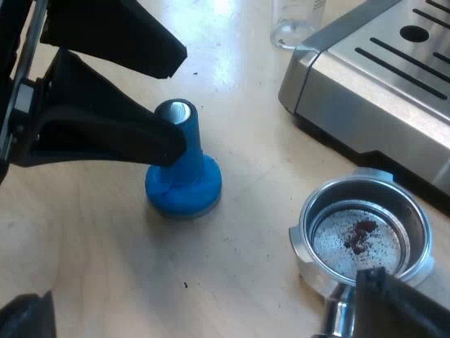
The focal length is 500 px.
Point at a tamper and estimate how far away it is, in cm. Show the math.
Pixel: (182, 180)
Edges: (183, 99), (183, 217)
Size in the image = 217 - 99 = 118 px
True size ~ 7.5 cm
Depth = focal length * true size / size in the image = 500 * 7.5 / 118 = 31.8 cm
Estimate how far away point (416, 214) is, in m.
0.238
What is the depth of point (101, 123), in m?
0.204
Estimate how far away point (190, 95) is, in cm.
39.2
